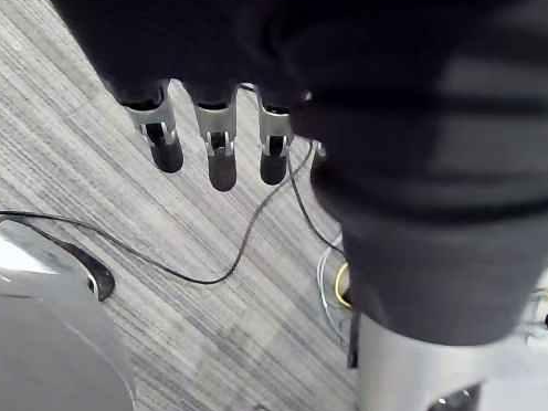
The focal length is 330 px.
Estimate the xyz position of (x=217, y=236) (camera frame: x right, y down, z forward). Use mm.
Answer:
(-115, 64, 662)

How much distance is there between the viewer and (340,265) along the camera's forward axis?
81.2 centimetres

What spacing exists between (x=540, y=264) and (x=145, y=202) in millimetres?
610

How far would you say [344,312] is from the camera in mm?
799

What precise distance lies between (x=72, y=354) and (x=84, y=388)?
0.076 feet

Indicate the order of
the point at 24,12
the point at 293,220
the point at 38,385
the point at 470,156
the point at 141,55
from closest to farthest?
the point at 470,156
the point at 141,55
the point at 38,385
the point at 24,12
the point at 293,220

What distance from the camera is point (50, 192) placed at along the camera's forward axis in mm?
525

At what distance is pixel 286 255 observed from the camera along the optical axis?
2.423 ft

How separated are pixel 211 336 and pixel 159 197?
284mm

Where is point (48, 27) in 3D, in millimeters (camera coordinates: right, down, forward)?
(-367, -288, 550)

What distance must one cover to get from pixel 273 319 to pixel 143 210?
34.9 centimetres

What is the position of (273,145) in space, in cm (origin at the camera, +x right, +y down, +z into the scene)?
(-0.1, -3.0, 16.9)

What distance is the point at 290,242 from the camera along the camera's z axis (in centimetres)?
74.8

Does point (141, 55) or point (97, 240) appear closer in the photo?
point (141, 55)

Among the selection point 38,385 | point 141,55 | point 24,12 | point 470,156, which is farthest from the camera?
point 24,12

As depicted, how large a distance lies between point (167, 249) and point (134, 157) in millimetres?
175

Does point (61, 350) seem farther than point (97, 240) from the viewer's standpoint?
No

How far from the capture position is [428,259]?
56 millimetres

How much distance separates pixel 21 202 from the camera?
0.504 metres

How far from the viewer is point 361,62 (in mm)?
51

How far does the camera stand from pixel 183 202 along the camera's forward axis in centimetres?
63.7

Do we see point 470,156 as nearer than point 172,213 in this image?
Yes

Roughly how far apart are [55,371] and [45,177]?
43.3cm
